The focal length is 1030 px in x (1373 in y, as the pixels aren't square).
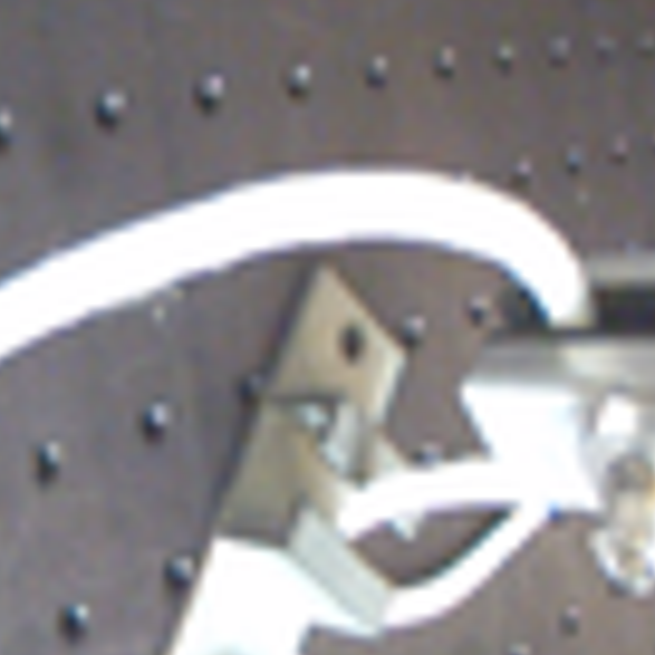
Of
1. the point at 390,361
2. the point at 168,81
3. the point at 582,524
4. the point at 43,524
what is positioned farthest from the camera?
the point at 582,524

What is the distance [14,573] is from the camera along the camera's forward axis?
19.0 cm

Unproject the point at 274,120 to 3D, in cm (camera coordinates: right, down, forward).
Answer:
(-1.2, -3.6, 23.3)

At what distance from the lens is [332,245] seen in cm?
24.3

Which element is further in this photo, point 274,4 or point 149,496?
point 274,4

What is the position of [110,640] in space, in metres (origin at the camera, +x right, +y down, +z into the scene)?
(-0.044, 0.048, 0.202)

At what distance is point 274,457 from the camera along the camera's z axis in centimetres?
22.4

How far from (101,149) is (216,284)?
0.034 metres

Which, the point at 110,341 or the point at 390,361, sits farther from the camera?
the point at 390,361

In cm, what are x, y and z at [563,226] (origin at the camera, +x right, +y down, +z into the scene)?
(7.0, -2.3, 29.8)

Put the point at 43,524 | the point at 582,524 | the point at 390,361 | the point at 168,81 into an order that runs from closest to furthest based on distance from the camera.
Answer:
1. the point at 43,524
2. the point at 168,81
3. the point at 390,361
4. the point at 582,524

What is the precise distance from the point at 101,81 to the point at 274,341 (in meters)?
0.059

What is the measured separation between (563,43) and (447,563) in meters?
0.125

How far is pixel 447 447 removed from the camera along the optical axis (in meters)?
0.264

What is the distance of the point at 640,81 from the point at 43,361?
0.716 ft

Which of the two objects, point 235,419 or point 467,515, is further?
point 467,515

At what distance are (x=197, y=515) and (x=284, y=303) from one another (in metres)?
0.042

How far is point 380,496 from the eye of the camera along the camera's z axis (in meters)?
0.223

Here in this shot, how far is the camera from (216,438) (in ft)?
0.723

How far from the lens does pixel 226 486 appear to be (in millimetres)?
221

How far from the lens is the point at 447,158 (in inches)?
10.57

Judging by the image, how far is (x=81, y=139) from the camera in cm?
20.2

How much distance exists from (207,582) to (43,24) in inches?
3.67
